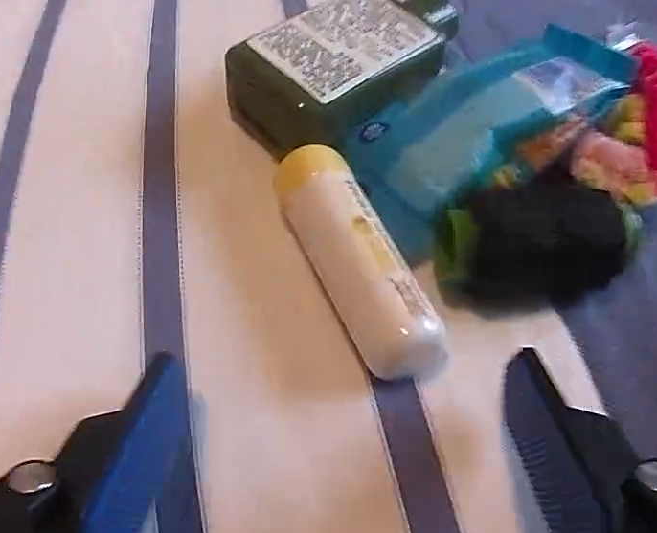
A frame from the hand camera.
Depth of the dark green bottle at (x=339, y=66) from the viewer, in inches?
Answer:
6 in
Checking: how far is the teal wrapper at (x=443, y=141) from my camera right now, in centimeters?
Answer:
15 cm
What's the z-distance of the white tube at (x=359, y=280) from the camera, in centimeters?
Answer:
13 cm
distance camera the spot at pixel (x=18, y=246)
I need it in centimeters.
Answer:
15 cm
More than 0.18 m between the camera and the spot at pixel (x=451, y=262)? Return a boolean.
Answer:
False
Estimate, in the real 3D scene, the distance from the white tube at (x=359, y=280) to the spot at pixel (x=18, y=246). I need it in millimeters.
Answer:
97 mm
